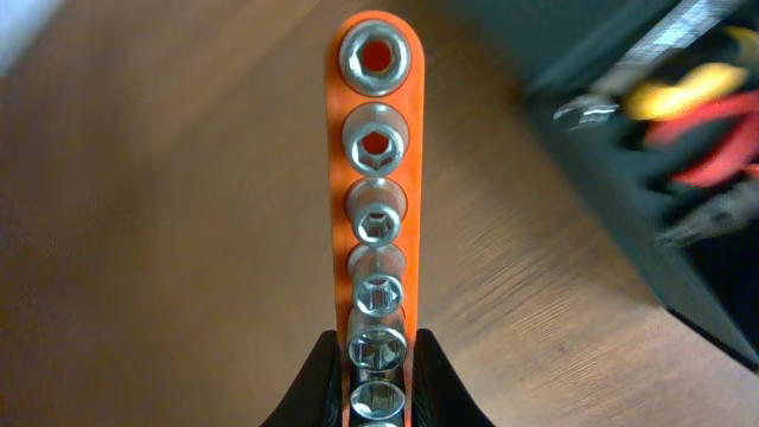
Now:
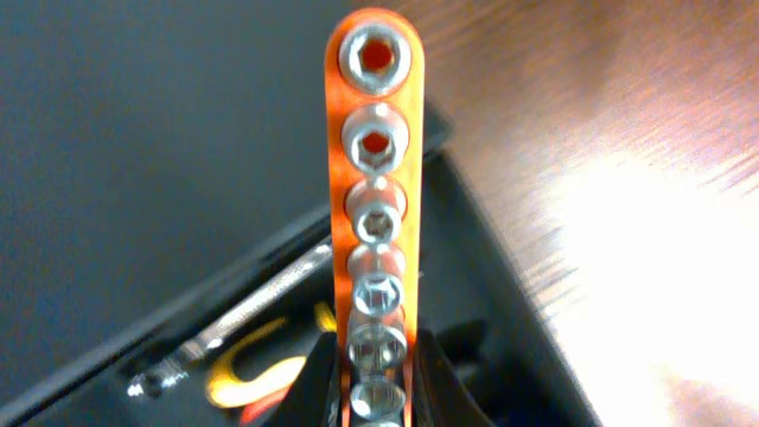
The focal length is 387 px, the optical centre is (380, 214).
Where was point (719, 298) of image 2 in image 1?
out of view
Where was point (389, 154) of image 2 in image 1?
moved
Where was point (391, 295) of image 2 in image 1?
moved
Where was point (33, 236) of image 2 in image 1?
out of view
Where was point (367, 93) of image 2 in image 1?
moved
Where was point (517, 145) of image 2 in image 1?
out of view
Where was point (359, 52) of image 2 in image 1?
moved
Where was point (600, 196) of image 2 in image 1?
out of view
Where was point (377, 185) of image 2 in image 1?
moved
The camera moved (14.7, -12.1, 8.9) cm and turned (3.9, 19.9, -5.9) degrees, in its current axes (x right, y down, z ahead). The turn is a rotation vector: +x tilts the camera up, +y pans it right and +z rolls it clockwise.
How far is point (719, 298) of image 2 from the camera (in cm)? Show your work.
Match in image 1: out of view, so can't triangulate
Estimated depth: about 25.6 cm
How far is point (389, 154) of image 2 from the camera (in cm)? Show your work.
Match in image 1: it moved, so can't triangulate
Estimated depth: about 6.9 cm
